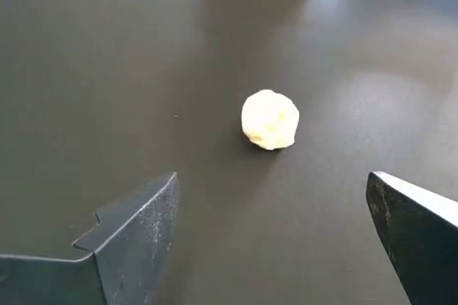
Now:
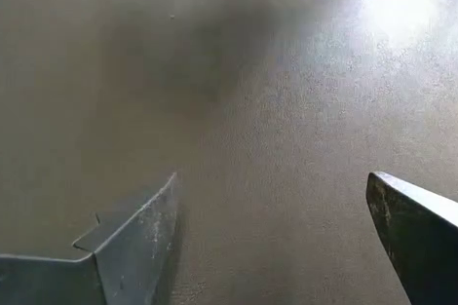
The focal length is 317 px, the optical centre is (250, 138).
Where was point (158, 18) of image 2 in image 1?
[163, 115]
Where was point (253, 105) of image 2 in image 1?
[248, 214]
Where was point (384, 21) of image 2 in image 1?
[372, 124]
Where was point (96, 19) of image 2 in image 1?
[105, 114]
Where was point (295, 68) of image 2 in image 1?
[289, 173]
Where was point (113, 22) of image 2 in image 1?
[121, 119]
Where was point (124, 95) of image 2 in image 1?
hidden
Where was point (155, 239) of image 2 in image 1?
on the gripper
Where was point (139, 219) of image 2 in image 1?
on the gripper
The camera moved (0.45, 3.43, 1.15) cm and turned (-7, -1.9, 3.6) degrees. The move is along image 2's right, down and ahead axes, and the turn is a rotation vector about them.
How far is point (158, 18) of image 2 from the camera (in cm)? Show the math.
Match in image 1: (163, 115)
Lens distortion: small
With the camera's turn undone = (163, 115) rotated by (7, 1.9, -3.6) degrees = (170, 81)
Disparity in y = 81 - 18 = 63 px
Pixels from centre = 81 - 138 = -57 px
Depth = (focal length · move down - pixels from centre · move ahead) / disparity = (317 · 3.43 - (-57) · 1.15) / 63 = (1087.31 - (-65.55)) / 63 = 1152.86 / 63 = 18.3 cm
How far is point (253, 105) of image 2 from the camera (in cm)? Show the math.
Match in image 1: (248, 214)
Lens distortion: small
With the camera's turn undone = (248, 214) rotated by (7, 1.9, -3.6) degrees = (262, 174)
Disparity in y = 174 - 105 = 69 px
Pixels from centre = 174 - 138 = 36 px
Depth = (focal length · move down - pixels from centre · move ahead) / disparity = (317 · 3.43 - 36 · 1.15) / 69 = (1087.31 - 41.4) / 69 = 1045.91 / 69 = 15.2 cm
